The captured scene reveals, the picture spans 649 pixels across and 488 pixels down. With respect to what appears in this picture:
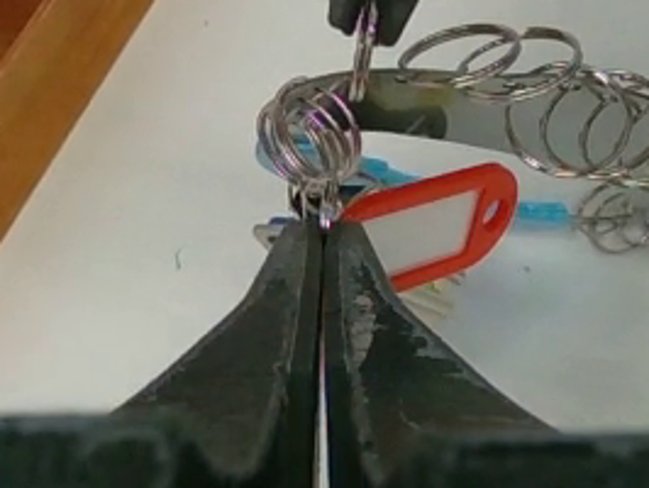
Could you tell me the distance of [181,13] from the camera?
0.45 meters

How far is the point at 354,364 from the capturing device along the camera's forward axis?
0.09 meters

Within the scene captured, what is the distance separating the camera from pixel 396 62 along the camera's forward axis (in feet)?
1.22

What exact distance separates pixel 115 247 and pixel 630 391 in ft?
0.68

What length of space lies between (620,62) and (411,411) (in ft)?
0.94

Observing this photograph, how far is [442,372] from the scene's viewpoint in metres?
0.09

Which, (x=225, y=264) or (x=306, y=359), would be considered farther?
(x=225, y=264)

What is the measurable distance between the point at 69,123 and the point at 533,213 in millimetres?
223

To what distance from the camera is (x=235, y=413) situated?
7.9 centimetres

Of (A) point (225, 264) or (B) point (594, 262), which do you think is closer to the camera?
(B) point (594, 262)

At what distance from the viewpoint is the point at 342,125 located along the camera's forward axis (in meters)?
0.18

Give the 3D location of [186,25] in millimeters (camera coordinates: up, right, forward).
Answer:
(103, -65, 443)

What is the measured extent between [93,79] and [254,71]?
84mm

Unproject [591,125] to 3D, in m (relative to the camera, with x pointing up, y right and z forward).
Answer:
(0.022, 0.049, 0.173)

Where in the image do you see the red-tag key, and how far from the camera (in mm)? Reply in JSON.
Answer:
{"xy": [428, 225], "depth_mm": 165}

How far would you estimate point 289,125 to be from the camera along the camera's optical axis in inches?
7.18

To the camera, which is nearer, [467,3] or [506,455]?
[506,455]

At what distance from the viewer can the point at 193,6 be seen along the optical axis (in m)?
0.45
